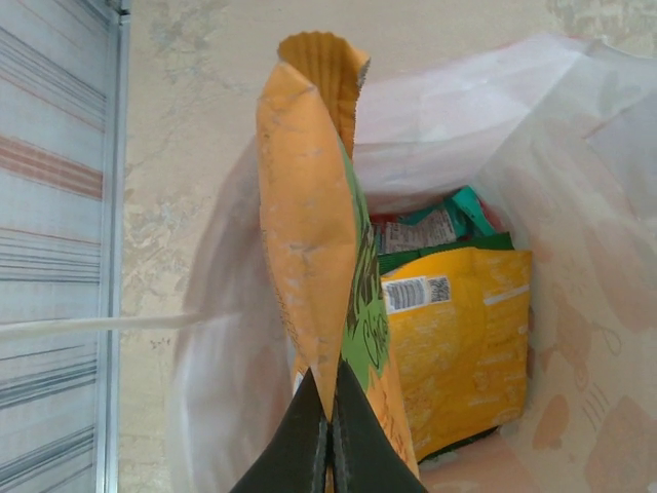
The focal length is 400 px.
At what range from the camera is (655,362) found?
0.545 feet

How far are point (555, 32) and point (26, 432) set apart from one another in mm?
635

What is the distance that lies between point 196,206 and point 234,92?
0.129m

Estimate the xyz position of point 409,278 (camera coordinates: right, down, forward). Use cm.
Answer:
(4.8, 2.0, 22.8)

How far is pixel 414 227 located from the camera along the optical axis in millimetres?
348

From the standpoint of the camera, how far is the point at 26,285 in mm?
388

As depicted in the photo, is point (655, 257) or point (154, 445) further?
point (154, 445)

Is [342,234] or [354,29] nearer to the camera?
[342,234]

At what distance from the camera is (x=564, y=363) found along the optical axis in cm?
24.5

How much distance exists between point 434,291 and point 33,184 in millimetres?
406

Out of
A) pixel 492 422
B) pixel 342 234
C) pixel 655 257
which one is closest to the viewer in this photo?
pixel 342 234

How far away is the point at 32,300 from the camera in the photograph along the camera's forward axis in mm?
394

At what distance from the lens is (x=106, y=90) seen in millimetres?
498

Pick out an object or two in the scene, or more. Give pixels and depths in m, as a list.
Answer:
- yellow packet [462, 350]: 0.240 m
- teal packet [467, 203]: 0.301 m
- paper bag [585, 185]: 0.176 m
- orange packet [309, 205]: 0.091 m

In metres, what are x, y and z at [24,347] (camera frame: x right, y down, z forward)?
(-0.291, 0.101, 0.384)

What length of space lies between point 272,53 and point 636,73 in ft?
1.209

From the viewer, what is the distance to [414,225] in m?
0.348

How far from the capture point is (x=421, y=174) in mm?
257
